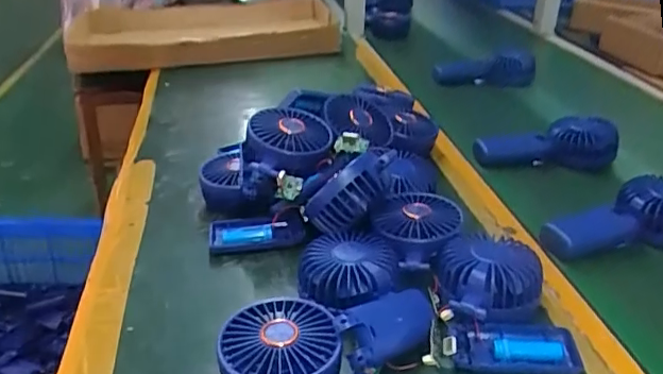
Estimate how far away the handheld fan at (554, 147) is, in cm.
77.0
